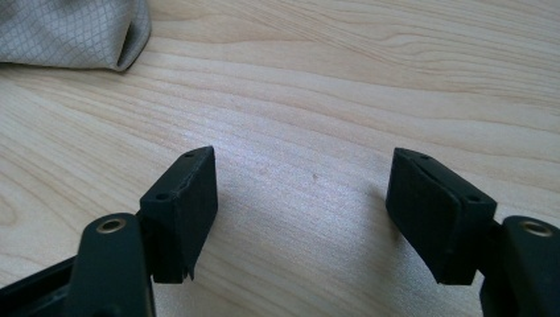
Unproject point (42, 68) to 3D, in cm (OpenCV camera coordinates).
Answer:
(-11.5, -4.5, 13.9)

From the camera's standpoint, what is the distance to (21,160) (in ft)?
0.378

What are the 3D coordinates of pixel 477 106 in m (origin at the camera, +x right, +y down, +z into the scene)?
(0.089, -0.024, 0.127)

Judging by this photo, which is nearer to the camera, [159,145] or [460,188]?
[460,188]

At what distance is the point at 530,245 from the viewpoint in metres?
0.056

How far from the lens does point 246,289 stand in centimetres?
9.3

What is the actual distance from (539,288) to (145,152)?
0.401 feet

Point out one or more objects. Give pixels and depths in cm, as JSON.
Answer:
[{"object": "cloth", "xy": [73, 33], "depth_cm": 13.0}]

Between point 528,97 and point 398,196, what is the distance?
0.319ft

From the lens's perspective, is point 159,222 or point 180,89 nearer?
point 159,222

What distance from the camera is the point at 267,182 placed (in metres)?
0.110

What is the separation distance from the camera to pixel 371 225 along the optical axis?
0.102 meters

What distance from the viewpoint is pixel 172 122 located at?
0.124m

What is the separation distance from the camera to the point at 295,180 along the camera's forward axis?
111 millimetres

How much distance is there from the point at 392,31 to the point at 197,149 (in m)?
0.125

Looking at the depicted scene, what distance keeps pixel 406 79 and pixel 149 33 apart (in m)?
0.132

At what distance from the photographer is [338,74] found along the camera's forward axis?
0.448ft

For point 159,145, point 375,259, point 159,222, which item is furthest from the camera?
point 159,145
